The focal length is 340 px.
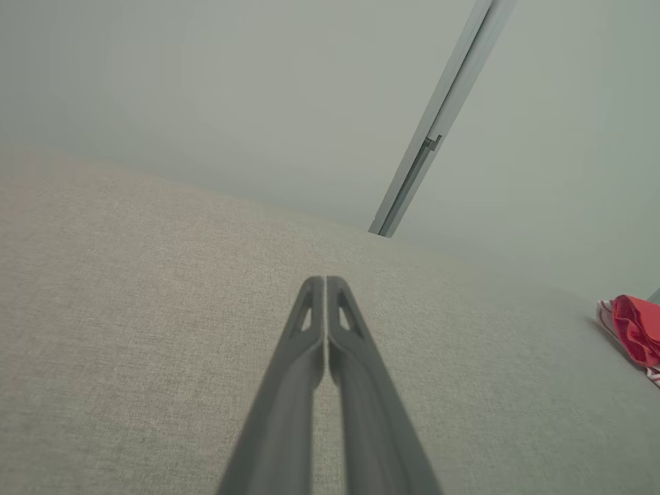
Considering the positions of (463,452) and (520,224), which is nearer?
(463,452)

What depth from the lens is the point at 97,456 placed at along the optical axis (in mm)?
142

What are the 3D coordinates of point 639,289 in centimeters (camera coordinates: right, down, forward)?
(96.3, 13.1, 101.1)

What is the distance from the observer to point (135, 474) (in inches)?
5.58

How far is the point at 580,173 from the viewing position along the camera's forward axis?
2.626 feet

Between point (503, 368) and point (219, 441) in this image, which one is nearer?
point (219, 441)

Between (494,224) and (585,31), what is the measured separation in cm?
42.4

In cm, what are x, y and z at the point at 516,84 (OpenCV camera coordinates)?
(37.8, -33.2, 68.8)

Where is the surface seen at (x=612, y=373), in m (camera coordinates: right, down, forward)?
(0.320, 0.143, 0.365)

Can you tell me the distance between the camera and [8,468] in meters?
0.128

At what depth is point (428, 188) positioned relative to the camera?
785 mm

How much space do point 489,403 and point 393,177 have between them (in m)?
0.565

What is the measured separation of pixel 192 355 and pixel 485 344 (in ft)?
0.849

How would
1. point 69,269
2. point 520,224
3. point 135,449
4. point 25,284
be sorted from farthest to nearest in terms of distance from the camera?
1. point 520,224
2. point 69,269
3. point 25,284
4. point 135,449

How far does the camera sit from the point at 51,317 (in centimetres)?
18.8

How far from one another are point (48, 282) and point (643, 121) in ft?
3.575

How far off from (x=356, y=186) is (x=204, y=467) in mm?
645

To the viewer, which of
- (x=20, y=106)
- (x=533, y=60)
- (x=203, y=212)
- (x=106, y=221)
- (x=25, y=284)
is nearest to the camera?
(x=25, y=284)

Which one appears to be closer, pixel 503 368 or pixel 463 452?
pixel 463 452

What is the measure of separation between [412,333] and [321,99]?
0.510 meters

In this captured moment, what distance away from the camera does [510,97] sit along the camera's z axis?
27.56 inches

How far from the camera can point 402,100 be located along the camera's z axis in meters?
0.667

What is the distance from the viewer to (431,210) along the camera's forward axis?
0.815m
